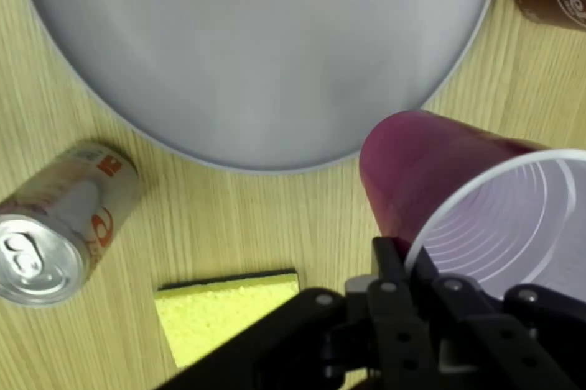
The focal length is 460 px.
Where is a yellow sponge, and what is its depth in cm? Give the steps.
Position in the image: (208, 311)
Endpoints: (165, 331), (297, 281)
Size in pixels = √((297 − 165)² + (331 − 281)²) = 141 px
True size ≈ 11.3 cm
Depth = focal length × true size / size in pixels = 460 × 11.3 / 141 = 36.9 cm
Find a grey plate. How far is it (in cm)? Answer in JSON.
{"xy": [258, 82], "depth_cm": 29.0}
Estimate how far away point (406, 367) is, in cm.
9.0
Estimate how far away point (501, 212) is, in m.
0.213
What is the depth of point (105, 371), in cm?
40.2
